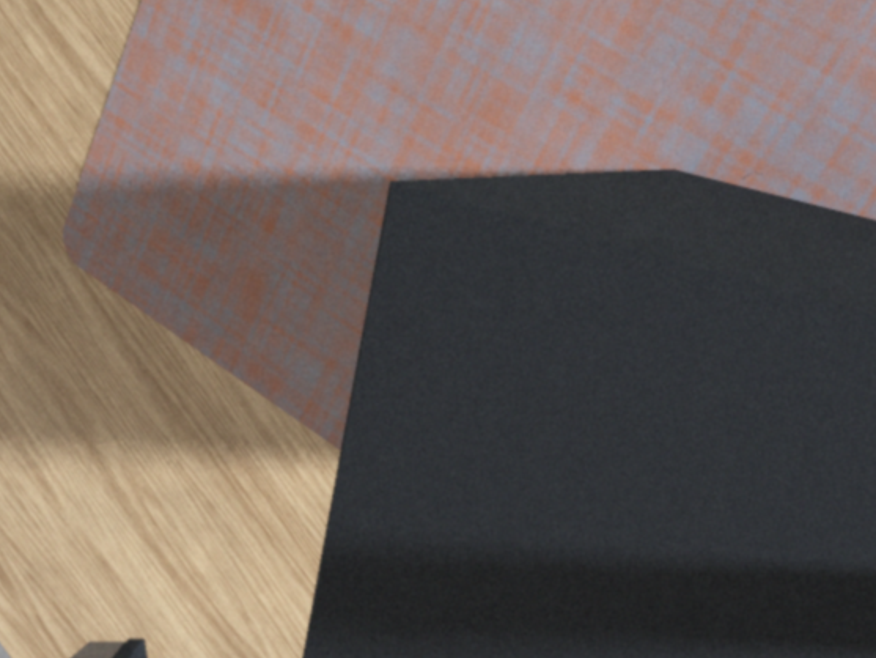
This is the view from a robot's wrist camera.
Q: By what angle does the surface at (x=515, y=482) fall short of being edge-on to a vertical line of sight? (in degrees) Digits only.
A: 90
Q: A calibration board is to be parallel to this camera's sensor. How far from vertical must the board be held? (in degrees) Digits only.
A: 64
